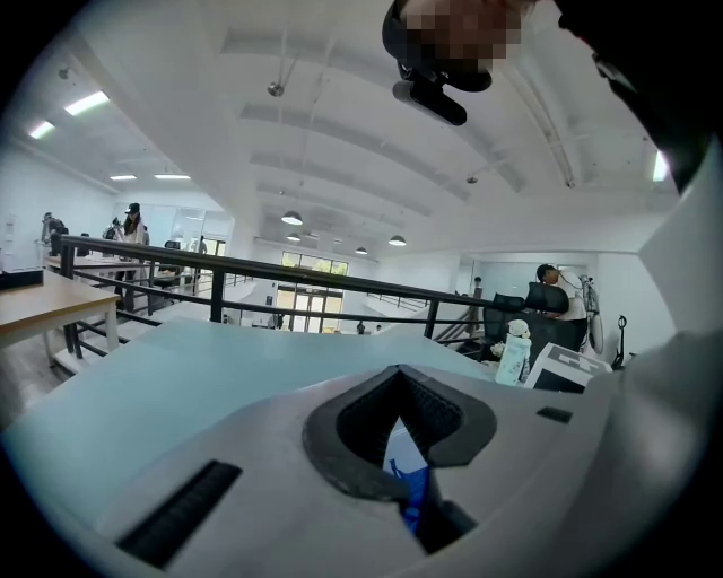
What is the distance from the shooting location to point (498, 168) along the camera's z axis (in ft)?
7.790

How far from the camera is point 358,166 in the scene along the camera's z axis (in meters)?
3.715

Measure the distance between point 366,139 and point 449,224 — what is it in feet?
11.644

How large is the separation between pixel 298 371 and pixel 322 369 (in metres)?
0.068

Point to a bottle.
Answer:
(514, 350)

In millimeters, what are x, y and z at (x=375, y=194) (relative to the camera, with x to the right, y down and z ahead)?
(482, -2559, 4582)

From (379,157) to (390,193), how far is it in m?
1.505

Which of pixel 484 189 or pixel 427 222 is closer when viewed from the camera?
pixel 484 189

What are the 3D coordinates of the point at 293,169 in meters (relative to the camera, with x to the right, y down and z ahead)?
(-1.698, -2.925, 3.755)

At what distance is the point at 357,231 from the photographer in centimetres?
673.3

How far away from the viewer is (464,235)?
4.298 meters

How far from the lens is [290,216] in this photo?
3.800m

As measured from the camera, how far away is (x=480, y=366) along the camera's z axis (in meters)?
0.564

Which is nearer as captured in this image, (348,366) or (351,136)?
(348,366)

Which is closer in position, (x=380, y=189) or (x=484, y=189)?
(x=484, y=189)

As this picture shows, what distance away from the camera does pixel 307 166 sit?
3.843 meters

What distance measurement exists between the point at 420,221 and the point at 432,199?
1.620 metres

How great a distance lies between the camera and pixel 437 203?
184.06 inches
